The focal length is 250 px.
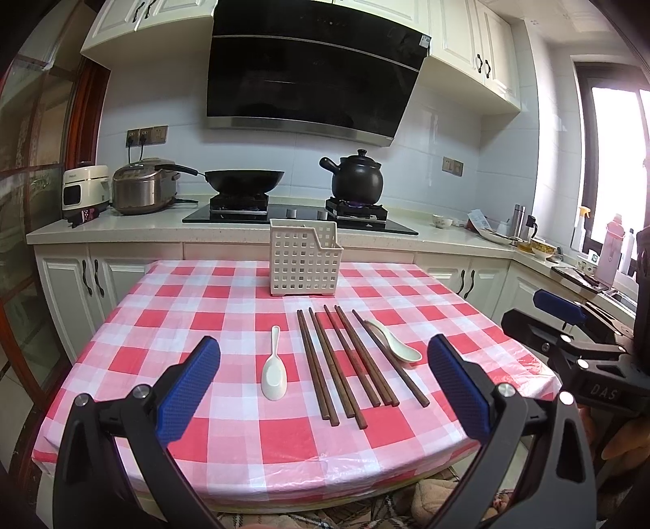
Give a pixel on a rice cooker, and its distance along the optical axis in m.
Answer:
[142, 189], 0.724 m

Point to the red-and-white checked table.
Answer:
(203, 313)

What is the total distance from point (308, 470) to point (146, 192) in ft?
3.216

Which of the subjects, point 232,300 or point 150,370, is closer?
point 150,370

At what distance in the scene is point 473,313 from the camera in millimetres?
519

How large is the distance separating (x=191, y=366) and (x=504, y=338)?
1.841 ft

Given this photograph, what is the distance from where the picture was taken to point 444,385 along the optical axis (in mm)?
92

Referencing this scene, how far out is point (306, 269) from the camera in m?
0.508

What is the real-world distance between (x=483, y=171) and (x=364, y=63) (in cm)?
107.1

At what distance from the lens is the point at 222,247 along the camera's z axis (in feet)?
2.167

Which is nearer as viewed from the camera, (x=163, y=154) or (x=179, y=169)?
(x=179, y=169)

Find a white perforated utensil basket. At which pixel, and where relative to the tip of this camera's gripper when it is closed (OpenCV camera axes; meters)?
(305, 263), offset (-0.038, -0.044, 0.372)

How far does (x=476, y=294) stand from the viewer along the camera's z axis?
98.5cm

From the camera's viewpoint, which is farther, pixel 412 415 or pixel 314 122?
pixel 314 122

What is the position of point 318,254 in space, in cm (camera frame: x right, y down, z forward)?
(-1.2, -2.6, 50.4)

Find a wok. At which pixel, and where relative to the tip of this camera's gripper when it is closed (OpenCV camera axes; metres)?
[244,181], offset (-0.273, -0.329, 0.664)

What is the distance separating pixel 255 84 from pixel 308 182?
566 millimetres

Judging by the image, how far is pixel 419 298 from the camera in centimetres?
57.4

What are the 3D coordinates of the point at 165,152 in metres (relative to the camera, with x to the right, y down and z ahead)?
(-0.800, -0.581, 0.982)

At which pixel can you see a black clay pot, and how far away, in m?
(358,179), 0.906 m

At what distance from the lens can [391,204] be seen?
1361 mm

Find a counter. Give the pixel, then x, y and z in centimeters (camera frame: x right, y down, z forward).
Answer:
(122,228), at (-59.8, -11.6, 55.9)

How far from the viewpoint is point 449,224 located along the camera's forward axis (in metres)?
1.127
